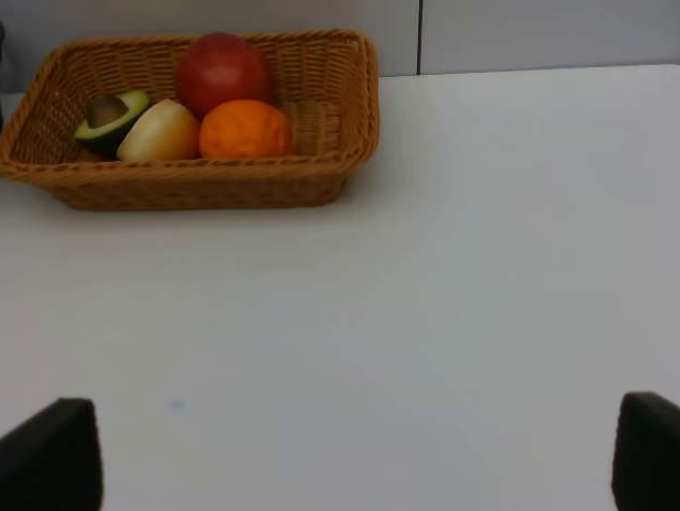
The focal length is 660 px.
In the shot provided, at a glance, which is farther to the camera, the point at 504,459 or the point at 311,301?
the point at 311,301

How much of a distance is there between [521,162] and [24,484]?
52.0 cm

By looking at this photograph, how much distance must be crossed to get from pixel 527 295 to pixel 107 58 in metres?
0.423

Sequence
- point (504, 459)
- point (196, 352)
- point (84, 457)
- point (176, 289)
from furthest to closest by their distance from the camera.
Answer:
point (176, 289) > point (196, 352) > point (504, 459) > point (84, 457)

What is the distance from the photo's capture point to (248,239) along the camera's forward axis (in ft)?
1.686

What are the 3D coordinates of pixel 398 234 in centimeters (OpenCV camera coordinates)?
(4.5, -1.7, 51.0)

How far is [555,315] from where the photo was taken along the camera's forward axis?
0.446 metres

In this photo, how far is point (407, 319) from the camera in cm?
45.0

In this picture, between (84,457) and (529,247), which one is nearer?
(84,457)

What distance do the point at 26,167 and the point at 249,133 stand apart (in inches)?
6.30

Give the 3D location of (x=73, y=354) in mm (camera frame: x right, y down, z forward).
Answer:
(-179, 66, 447)

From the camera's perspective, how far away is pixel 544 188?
0.537 m

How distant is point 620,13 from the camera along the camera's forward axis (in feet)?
2.036

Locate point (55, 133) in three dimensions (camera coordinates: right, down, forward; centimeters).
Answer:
(-24.0, -10.2, 56.4)

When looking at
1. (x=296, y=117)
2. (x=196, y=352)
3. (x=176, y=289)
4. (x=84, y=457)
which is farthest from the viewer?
(x=296, y=117)

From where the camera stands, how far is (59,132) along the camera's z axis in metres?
0.572

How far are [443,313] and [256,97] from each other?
248mm

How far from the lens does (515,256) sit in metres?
0.486

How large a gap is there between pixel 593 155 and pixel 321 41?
0.255 meters

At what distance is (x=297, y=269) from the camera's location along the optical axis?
0.490 meters

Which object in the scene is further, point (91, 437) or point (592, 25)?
point (592, 25)

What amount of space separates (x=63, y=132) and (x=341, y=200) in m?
0.249

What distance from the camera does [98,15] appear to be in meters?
0.620
